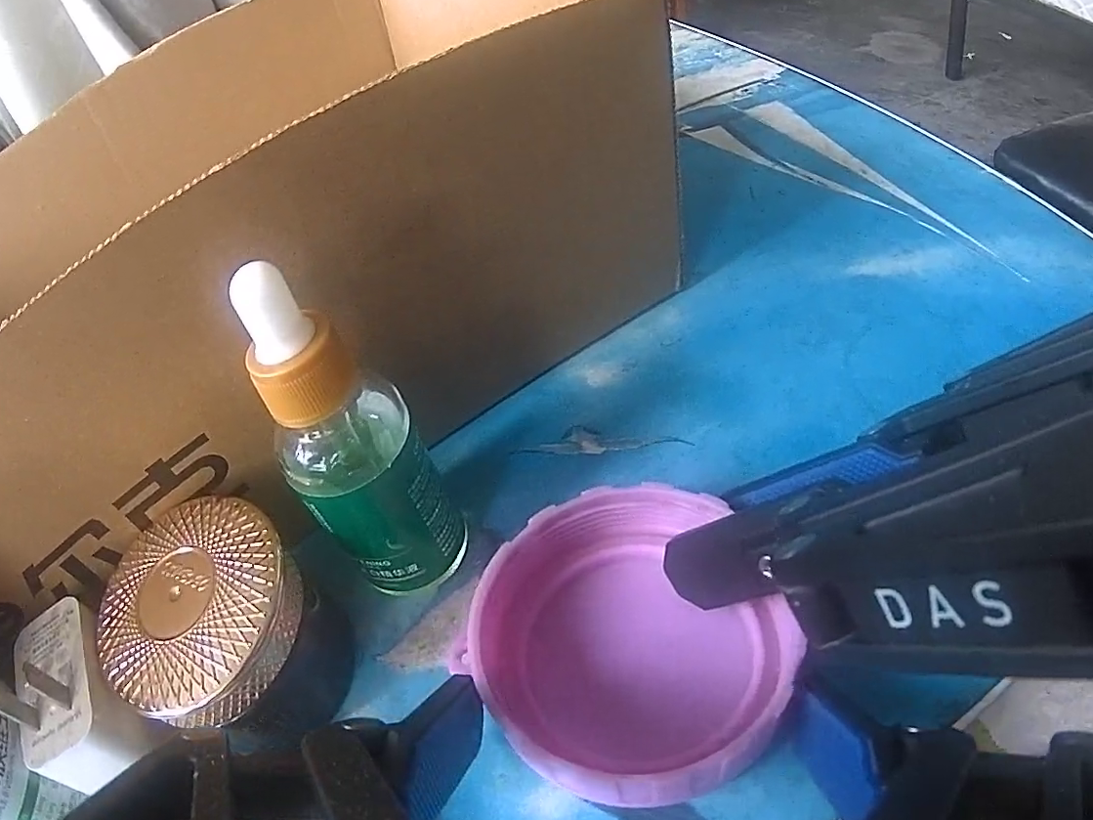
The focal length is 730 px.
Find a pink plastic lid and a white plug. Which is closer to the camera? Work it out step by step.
Pink plastic lid: pixel (630, 664), depth ≈ 15.7 cm
White plug: pixel (49, 684), depth ≈ 12.7 cm
Depths: 12.7 < 15.7
Closer to the camera: white plug
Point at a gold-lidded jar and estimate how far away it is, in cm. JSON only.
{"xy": [190, 606], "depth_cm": 14.2}
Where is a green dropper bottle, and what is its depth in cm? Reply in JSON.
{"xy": [367, 477], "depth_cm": 15.1}
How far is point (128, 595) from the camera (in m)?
0.146
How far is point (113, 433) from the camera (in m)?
0.137
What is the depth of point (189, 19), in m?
0.855
